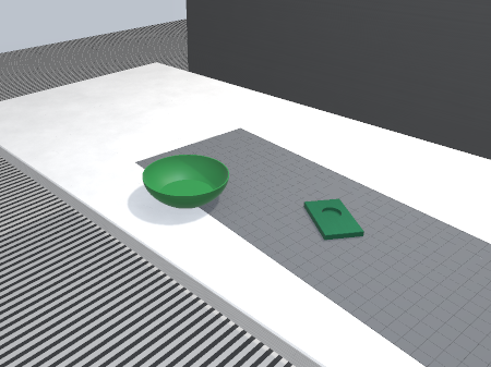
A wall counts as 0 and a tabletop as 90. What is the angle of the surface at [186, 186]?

~90 deg

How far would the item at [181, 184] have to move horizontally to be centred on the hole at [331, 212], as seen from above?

~22.2 cm

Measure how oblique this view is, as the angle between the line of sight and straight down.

~60 deg

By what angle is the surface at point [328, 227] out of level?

~1 deg

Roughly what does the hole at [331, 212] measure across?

~2.8 cm

